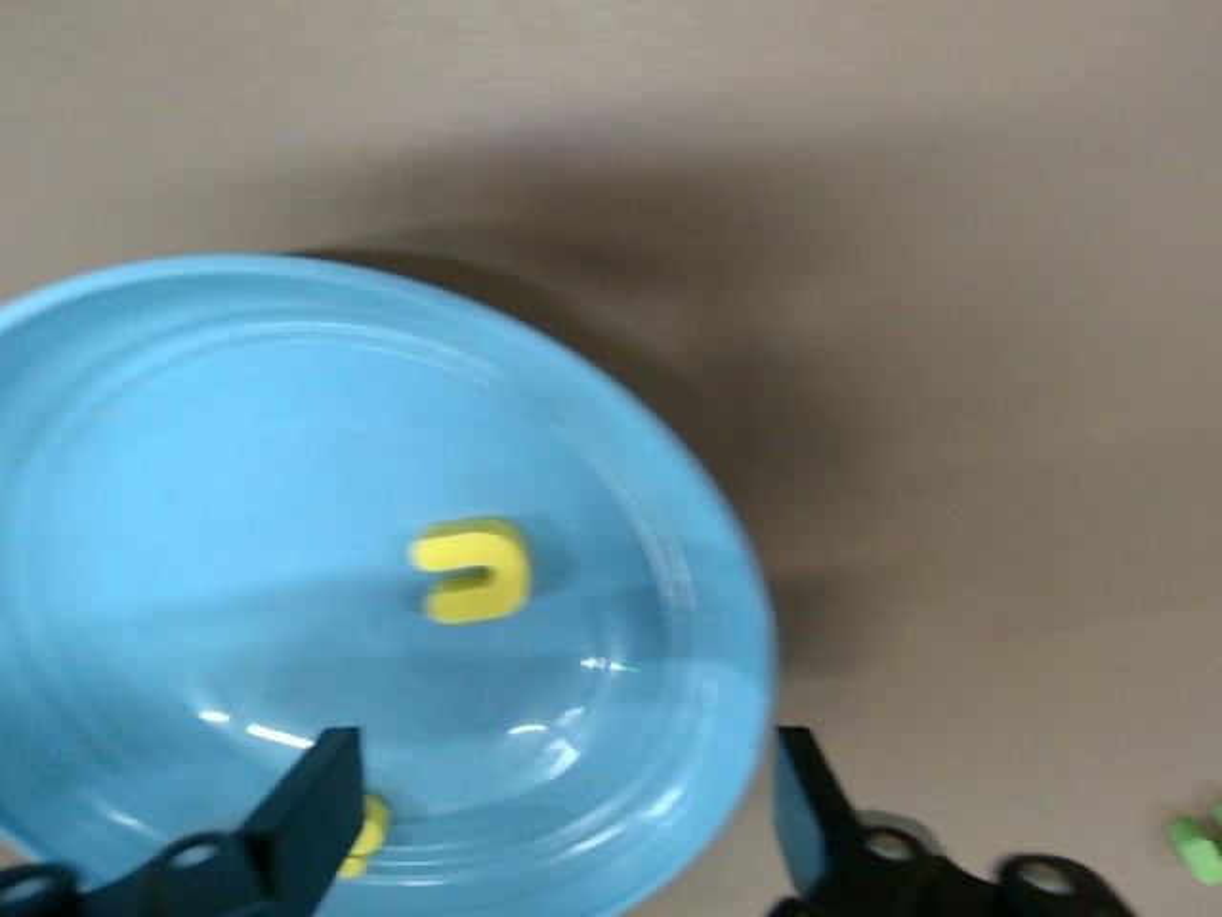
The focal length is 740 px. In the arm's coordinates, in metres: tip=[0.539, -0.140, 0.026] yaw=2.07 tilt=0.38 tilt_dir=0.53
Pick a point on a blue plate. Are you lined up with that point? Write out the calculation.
Blue plate: pixel (172, 440)
Going straight down, the gripper lands at: (574, 662)
Gap right in the image ≈ -0.085 m
Gap up in the image ≈ 0.065 m
Image right, in the arm's axes = (cos(yaw), sin(yaw)) = (cos(2.07), sin(2.07)) = (-0.479, 0.878)
Image up, in the arm's axes = (-sin(yaw), cos(yaw)) = (-0.878, -0.479)
Move = gap right × image right + gap up × image up = -0.085 × (-0.479, 0.878) + 0.065 × (-0.878, -0.479) = (-0.016, -0.106) m
Target = tip + move = (0.539, -0.140) + (-0.016, -0.106) = (0.523, -0.246) m
Length of the move = √((-0.016)² + (-0.106)²) = 0.107 m
Lined up (within 0.02 m)? 0.107 ≥ 0.02, so no
